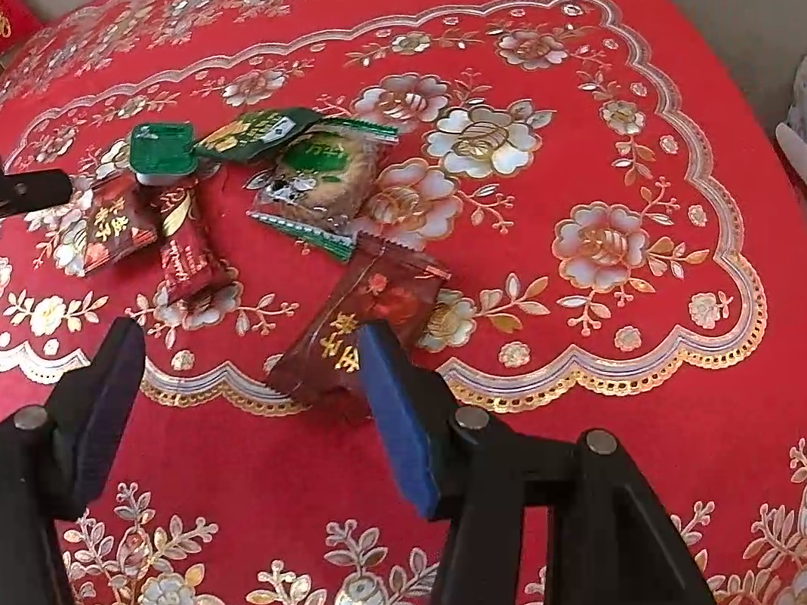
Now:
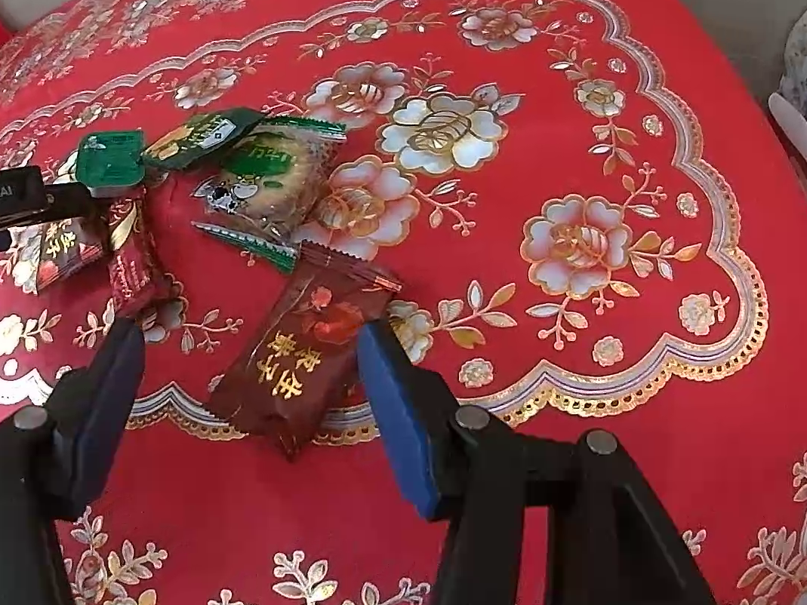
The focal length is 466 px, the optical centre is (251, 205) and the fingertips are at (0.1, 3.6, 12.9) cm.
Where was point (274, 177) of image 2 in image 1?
[331, 173]
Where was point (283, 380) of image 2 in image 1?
[346, 355]
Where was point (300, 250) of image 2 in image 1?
[356, 240]
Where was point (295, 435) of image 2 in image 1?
[357, 406]
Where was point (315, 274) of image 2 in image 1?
[371, 263]
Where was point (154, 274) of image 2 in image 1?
[210, 259]
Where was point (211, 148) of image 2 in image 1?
[272, 143]
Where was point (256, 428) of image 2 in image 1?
[317, 402]
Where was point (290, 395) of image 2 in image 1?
[352, 369]
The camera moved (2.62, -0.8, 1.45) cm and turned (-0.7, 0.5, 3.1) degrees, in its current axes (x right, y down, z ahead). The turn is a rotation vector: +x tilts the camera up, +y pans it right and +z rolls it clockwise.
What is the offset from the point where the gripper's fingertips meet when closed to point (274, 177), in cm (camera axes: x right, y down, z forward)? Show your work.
Match in image 1: (331, 173)
Lens distortion: small
Without the rotation = (331, 173) rotated by (0.7, -0.5, -3.1) degrees = (325, 163)
Disparity in x = 325 - 274 = 51 px
Pixels from centre = 325 - 251 = 74 px
Depth = (focal length * move right - pixels from centre * move ahead) / disparity = (466 * 2.62 - 74 * 1.45) / 51 = (1220.92 - 107.3) / 51 = 1113.62 / 51 = 21.8 cm
Right of the camera = (x - centre x) * depth / focal length = (274 - 251) * 21.8 / 466 = 1.1 cm
Down from the camera = (y - centre y) * depth / focal length = (177 - 205) * 21.8 / 466 = -1.3 cm
From the fingertips = (right, down, depth) - fingertips = (1.1, -1.3, 21.8) - (0.1, 3.6, 12.9) = (1.0, -4.9, 8.9) cm
Between the fingers? no
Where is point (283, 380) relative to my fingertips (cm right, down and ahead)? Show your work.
Match in image 1: (346, 355)
Lens distortion: small
Without the rotation = (346, 355) rotated by (0.7, -0.5, -3.1) degrees = (349, 343)
Disparity in x = 349 - 283 = 66 px
Pixels from centre = 349 - 251 = 98 px
Depth = (focal length * move right - pixels from centre * move ahead) / disparity = (466 * 2.62 - 98 * 1.45) / 66 = (1220.92 - 142.1) / 66 = 1078.82 / 66 = 16.3 cm
Right of the camera ≈ 1.2 cm
Down from the camera ≈ 6.5 cm
From the fingertips = (right, down, depth) - fingertips = (1.2, 6.5, 16.3) - (0.1, 3.6, 12.9) = (1.1, 2.9, 3.4) cm
Between the fingers? no
